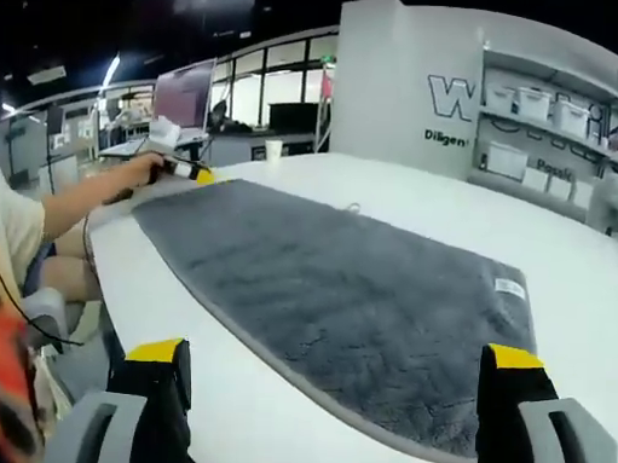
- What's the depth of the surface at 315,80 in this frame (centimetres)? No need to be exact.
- Roughly 360 centimetres from the viewpoint.
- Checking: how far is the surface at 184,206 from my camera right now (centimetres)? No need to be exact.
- I'd estimate 50 centimetres.
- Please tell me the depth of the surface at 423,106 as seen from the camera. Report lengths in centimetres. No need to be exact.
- The depth is 235 centimetres.
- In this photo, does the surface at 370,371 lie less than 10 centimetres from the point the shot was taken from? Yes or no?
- no
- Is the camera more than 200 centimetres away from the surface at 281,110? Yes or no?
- yes
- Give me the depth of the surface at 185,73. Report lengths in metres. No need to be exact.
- Roughly 0.68 metres from the viewpoint.
